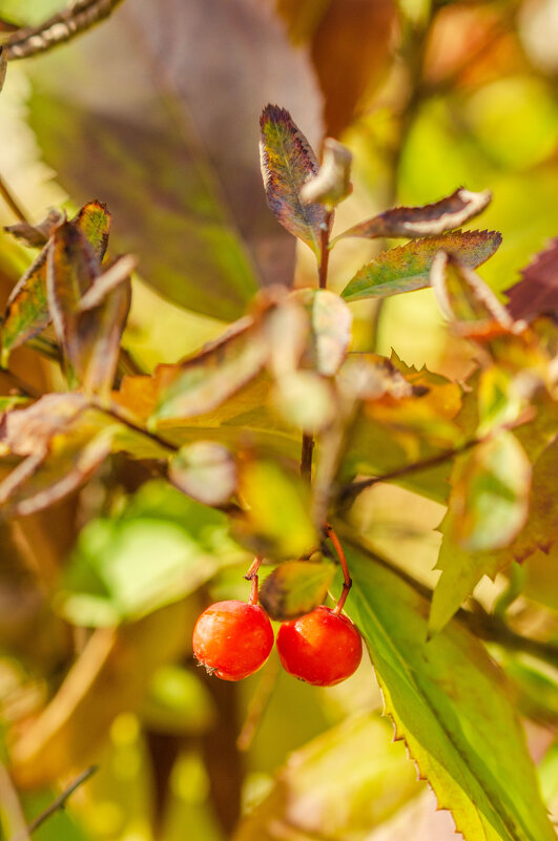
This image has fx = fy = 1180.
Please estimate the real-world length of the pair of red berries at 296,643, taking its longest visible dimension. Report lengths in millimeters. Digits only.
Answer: 16
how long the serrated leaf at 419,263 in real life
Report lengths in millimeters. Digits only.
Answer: 15
